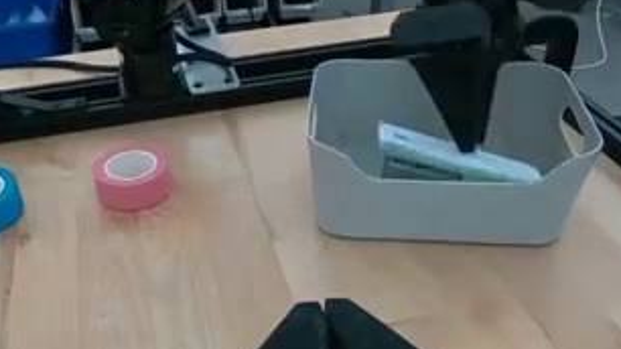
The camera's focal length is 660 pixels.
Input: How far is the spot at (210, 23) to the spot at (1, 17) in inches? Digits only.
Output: 73.0
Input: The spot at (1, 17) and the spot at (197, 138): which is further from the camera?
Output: spot at (1, 17)
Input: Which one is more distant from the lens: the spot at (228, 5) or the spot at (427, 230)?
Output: spot at (228, 5)
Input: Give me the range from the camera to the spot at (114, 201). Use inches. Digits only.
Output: 20.0
